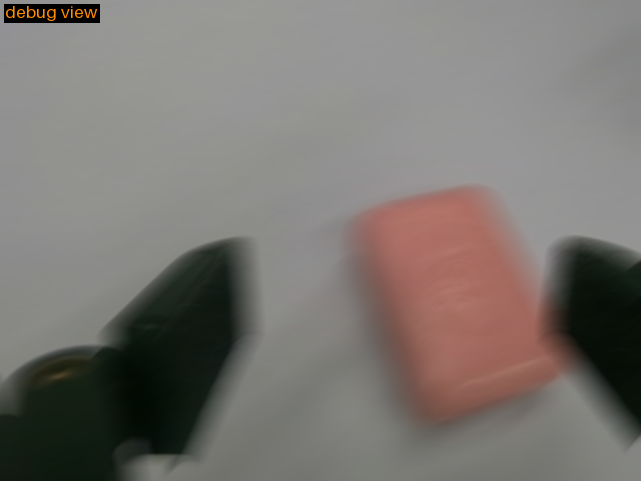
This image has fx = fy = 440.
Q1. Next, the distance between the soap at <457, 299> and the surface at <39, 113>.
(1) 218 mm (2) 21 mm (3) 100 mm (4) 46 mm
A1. 1

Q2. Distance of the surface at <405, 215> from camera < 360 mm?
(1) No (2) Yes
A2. 2

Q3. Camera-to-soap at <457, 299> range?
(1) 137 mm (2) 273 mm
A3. 1

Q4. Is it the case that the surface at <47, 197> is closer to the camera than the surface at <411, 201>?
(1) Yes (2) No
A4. 2

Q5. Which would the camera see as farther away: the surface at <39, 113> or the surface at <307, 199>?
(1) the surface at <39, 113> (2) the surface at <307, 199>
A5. 1

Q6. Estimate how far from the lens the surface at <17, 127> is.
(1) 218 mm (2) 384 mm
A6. 1

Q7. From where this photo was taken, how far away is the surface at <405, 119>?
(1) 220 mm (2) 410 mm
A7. 1

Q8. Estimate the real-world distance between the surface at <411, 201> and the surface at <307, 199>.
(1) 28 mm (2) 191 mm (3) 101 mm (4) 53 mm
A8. 4

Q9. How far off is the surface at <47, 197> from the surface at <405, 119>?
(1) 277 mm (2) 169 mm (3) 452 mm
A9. 2

